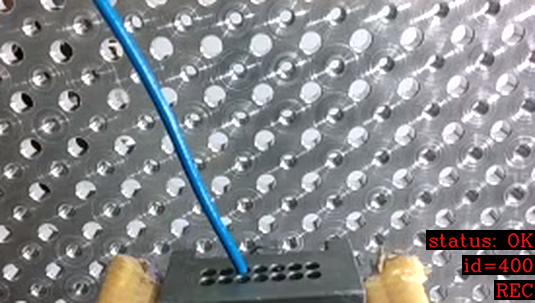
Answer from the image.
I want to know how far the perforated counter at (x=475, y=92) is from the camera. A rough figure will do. Measured from the camera, the perforated counter at (x=475, y=92) is 26 cm away.
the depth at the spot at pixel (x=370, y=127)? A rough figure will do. Seen from the camera, the spot at pixel (x=370, y=127) lies at a depth of 27 cm.
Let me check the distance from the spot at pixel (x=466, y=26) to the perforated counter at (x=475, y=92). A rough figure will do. Measured in 3D, the distance from the spot at pixel (x=466, y=26) to the perforated counter at (x=475, y=92) is 3 cm.
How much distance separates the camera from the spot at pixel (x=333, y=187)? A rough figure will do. Along the camera's viewing axis, the spot at pixel (x=333, y=187) is 27 cm out.
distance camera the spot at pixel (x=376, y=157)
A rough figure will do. The camera is separated from the spot at pixel (x=376, y=157) by 27 cm.
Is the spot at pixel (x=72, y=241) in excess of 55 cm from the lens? nope
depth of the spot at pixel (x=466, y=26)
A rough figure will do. The depth of the spot at pixel (x=466, y=26) is 25 cm.
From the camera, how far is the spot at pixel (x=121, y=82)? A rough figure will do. From where the picture was taken, the spot at pixel (x=121, y=82) is about 25 cm away.
